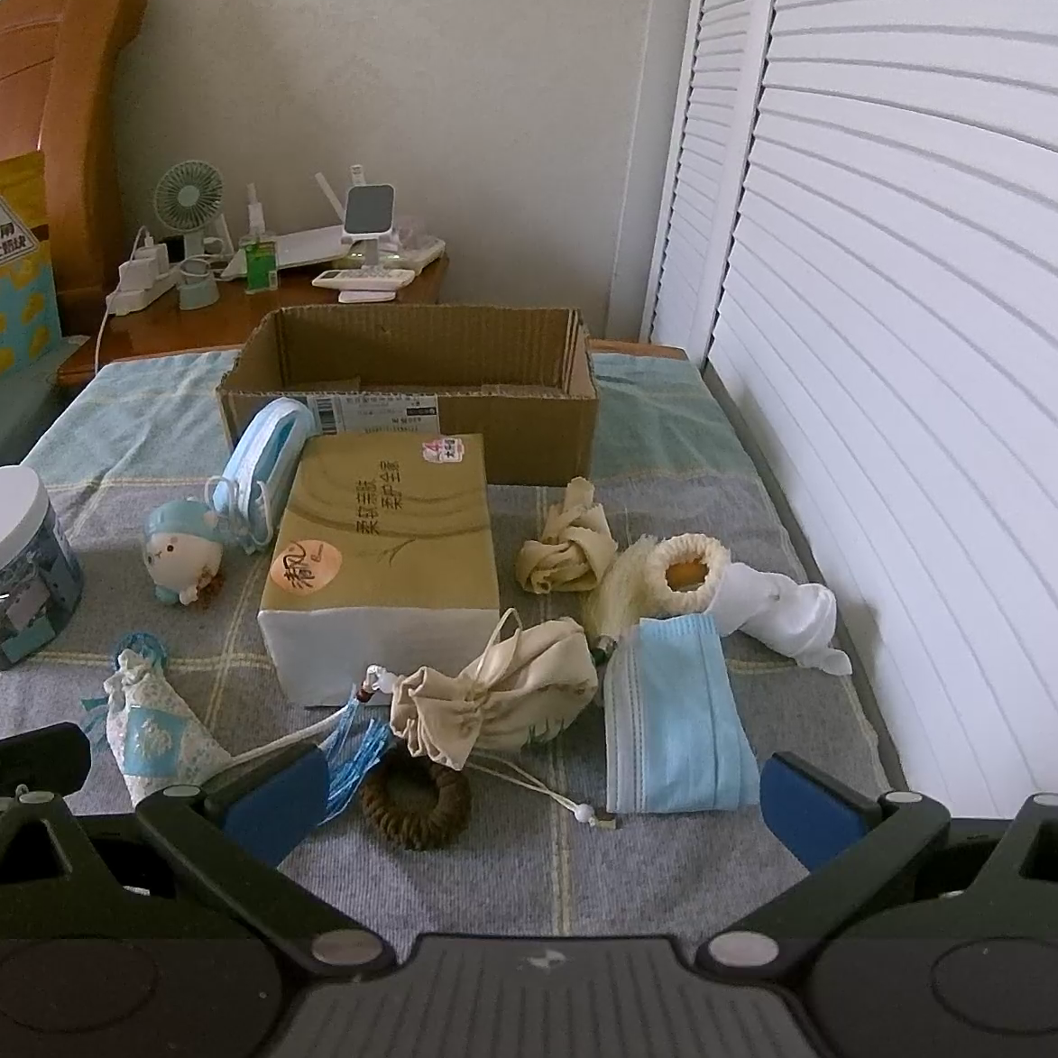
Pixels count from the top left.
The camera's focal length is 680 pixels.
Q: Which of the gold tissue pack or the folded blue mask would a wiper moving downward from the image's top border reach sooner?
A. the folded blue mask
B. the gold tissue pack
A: B. the gold tissue pack
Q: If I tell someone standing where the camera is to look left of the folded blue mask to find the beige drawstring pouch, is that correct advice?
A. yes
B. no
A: A. yes
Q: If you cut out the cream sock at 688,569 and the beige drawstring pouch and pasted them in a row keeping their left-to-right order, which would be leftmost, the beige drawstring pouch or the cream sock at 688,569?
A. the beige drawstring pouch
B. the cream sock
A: A. the beige drawstring pouch
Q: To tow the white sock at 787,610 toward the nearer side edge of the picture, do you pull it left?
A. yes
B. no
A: B. no
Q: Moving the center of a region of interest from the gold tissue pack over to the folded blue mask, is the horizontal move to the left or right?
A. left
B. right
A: B. right
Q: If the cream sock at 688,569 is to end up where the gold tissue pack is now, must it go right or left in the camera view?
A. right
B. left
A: B. left
